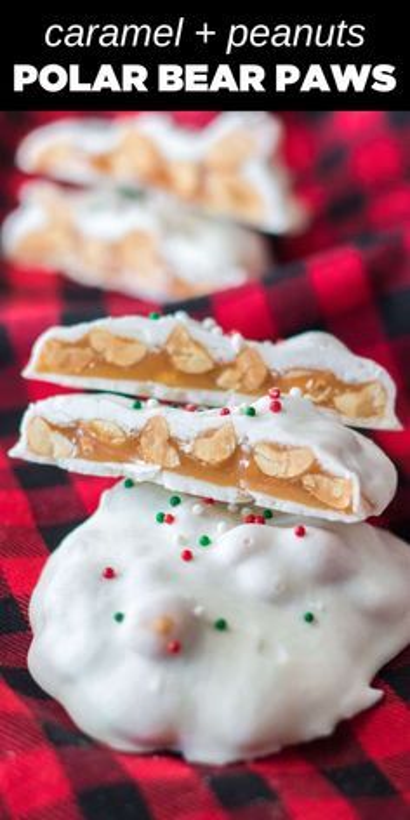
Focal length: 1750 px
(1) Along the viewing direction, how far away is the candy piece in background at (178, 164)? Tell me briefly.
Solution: 43.3 cm or so.
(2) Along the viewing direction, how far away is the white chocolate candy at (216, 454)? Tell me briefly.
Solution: 28.3 cm or so.
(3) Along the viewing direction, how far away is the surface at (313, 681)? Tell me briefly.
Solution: 26.1 cm or so.
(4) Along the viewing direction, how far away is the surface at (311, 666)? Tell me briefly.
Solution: 26.3 cm or so.
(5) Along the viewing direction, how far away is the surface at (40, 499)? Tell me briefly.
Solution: 31.3 cm or so.
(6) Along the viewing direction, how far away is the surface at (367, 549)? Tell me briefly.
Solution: 28.1 cm or so.
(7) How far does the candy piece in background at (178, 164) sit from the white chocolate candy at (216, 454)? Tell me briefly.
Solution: Best guess: 16.5 cm.
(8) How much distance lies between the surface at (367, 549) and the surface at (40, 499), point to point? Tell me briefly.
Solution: approx 6.4 cm
